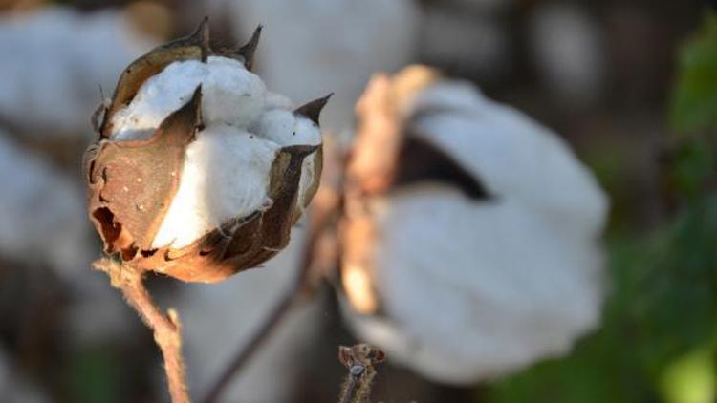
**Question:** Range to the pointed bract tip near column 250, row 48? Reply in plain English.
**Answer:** Along the camera's viewing axis, the pointed bract tip near column 250, row 48 is 435 mm out.

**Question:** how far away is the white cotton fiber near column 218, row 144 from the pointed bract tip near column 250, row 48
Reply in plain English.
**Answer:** Between the pointed bract tip near column 250, row 48 and the white cotton fiber near column 218, row 144, the distance is 25 mm.

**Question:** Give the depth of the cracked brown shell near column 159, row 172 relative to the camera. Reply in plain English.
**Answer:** Measured from the camera, the cracked brown shell near column 159, row 172 is 420 mm away.

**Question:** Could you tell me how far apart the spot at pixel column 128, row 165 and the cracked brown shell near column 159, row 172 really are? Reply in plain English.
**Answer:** Measured in 3D, the distance from the spot at pixel column 128, row 165 to the cracked brown shell near column 159, row 172 is 6 mm.

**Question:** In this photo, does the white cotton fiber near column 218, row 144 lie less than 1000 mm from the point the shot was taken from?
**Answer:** Yep

